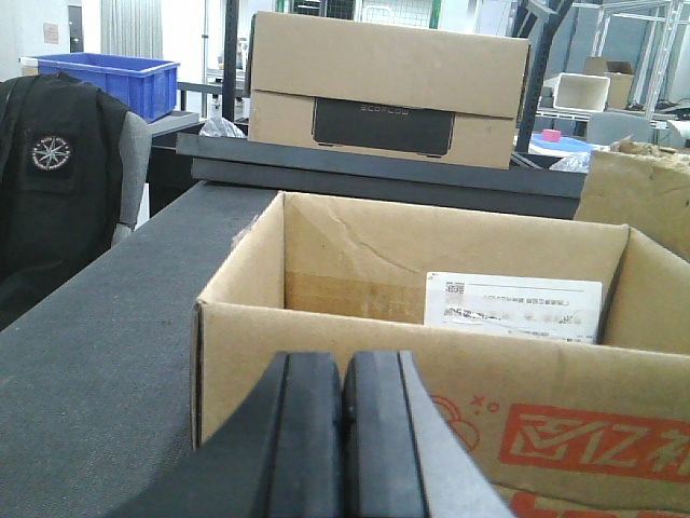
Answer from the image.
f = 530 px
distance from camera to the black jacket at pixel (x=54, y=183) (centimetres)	104.2
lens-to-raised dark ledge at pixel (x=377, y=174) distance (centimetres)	93.9
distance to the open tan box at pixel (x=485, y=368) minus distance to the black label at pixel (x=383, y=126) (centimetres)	-77.1
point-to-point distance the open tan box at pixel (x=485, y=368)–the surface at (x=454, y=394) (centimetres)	2.1
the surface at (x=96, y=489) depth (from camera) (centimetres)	29.6
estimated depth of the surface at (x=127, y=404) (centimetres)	37.0
